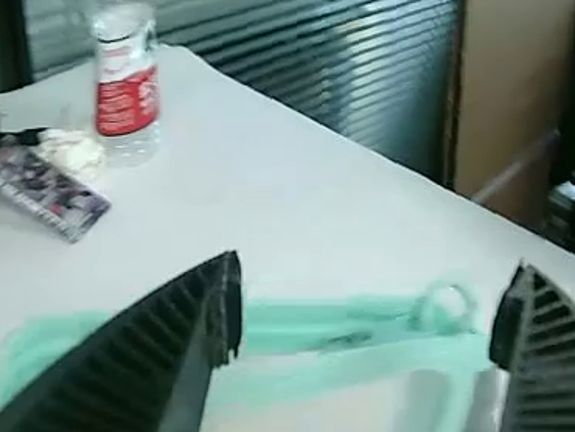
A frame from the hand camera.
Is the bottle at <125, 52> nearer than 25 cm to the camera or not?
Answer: no
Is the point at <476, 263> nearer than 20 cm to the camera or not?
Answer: no
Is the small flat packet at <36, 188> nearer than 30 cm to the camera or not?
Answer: no
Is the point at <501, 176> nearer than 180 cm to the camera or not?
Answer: yes
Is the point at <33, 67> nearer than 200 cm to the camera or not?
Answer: yes
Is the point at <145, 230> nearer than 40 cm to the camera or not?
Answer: no
